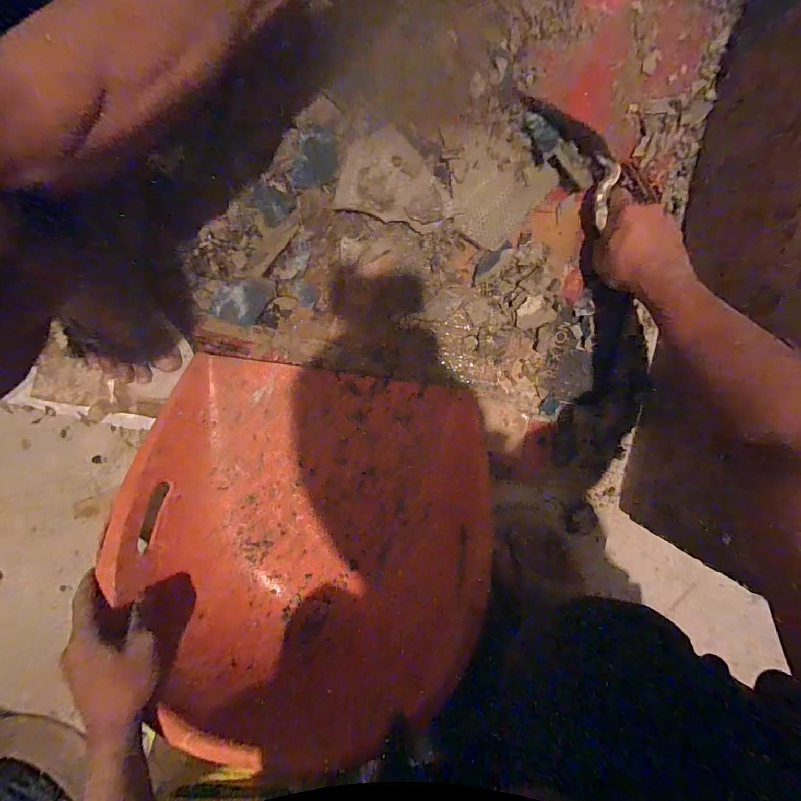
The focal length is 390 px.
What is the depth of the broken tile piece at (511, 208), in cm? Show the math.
Opposite edges: (549, 167), (476, 246)
Real span ≈ 14.1 cm
Span in pixels = sqrt((549 - 476)^2 + (246 - 167)^2) = 108 px
Depth = focal length * real span / span in pixels = 390 * 14.1 / 108 = 50.9 cm
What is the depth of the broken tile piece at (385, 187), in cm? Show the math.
Opposite edges: (340, 171), (452, 201)
Real span ≈ 14.5 cm
Span in pixels = sqrt((452 - 340)^2 + (201 - 171)^2) = 116 px
Depth = focal length * real span / span in pixels = 390 * 14.5 / 116 = 48.8 cm
